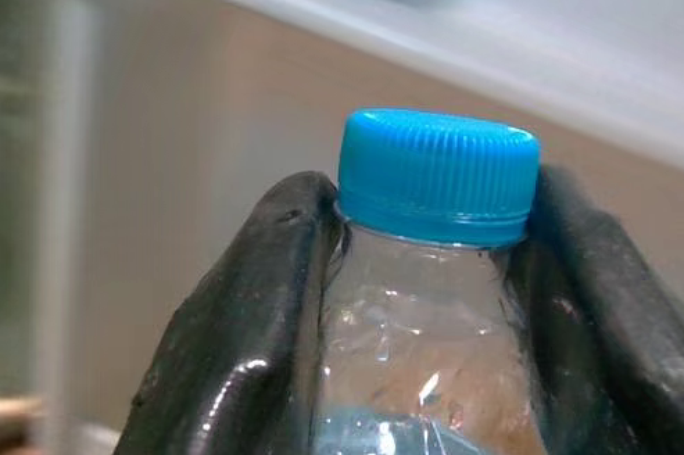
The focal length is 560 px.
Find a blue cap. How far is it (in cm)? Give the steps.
Pixel: (425, 176)
Edges: (341, 164), (533, 191)
Apparent size = √((533 − 341)² + (191 − 164)²) = 194 px
Actual size ≈ 2.9 cm
Depth = focal length × actual size / apparent size = 560 × 2.9 / 194 = 8.4 cm
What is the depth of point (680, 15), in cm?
19.0
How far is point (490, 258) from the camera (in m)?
0.083
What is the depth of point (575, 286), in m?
0.067
